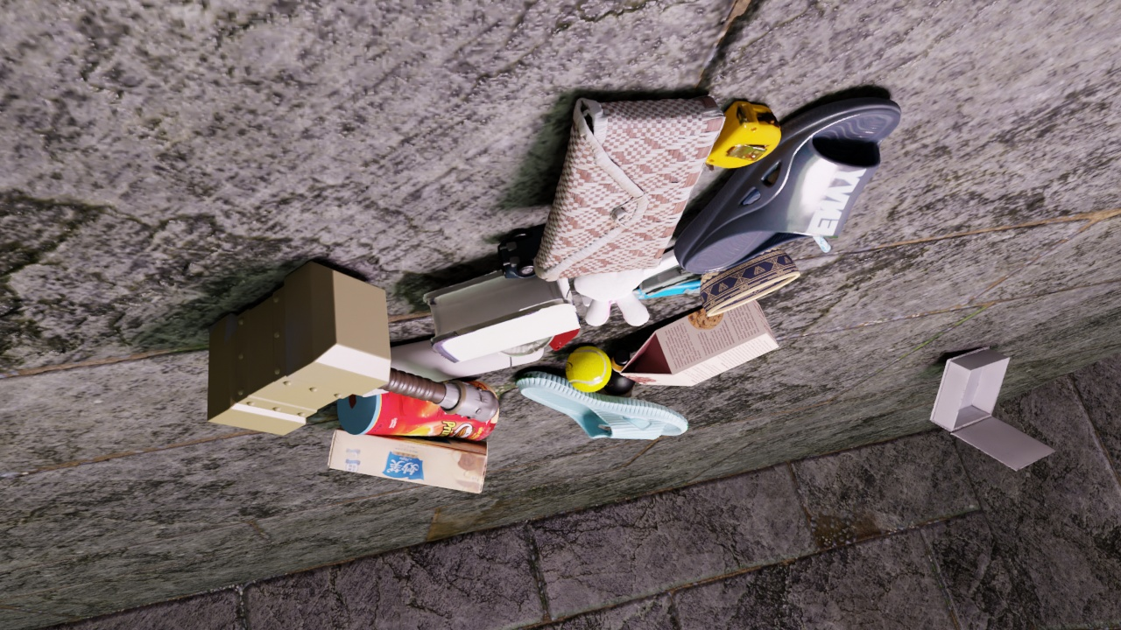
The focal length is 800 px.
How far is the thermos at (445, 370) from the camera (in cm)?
97.2
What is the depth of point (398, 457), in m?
1.102
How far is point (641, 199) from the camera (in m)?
0.642
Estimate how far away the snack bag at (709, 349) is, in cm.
113.8
